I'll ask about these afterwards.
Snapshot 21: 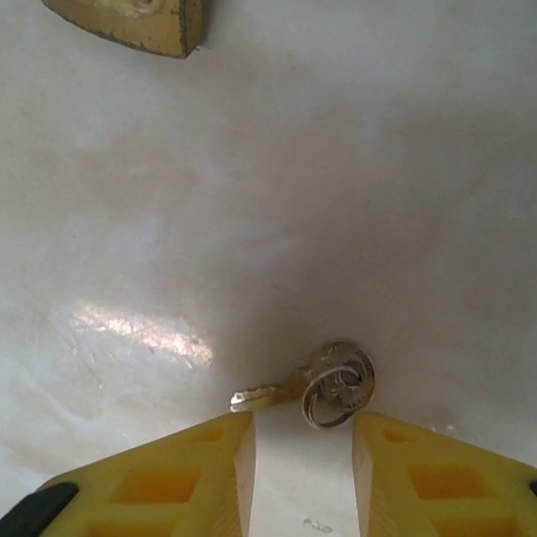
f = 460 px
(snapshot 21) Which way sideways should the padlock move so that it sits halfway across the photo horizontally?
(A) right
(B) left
(A)
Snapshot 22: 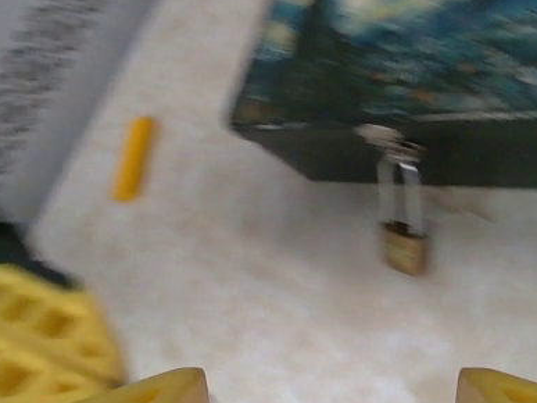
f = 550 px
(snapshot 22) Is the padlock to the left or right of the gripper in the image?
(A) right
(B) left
(A)
